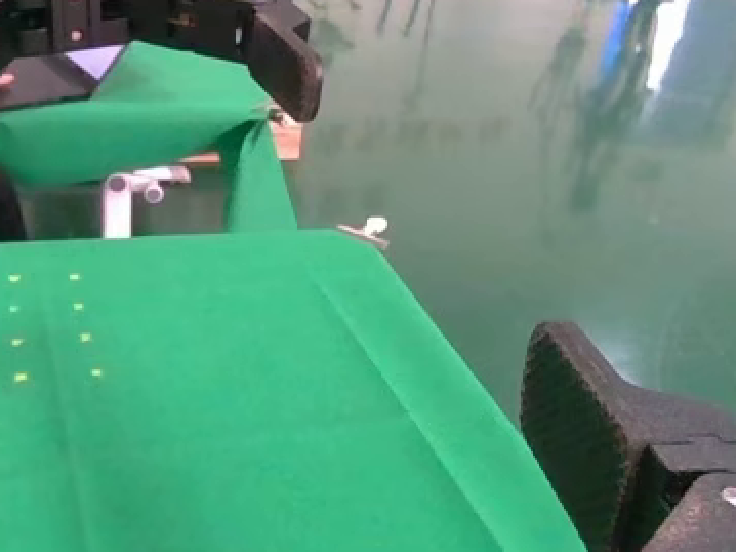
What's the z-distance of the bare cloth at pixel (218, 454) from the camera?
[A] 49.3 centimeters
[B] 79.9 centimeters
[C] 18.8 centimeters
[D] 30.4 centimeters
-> [B] 79.9 centimeters
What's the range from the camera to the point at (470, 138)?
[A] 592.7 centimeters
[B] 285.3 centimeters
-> [B] 285.3 centimeters
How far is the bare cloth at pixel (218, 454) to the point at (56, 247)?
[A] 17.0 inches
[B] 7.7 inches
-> [A] 17.0 inches
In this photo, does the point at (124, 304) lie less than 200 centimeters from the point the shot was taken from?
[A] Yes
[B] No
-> [A] Yes
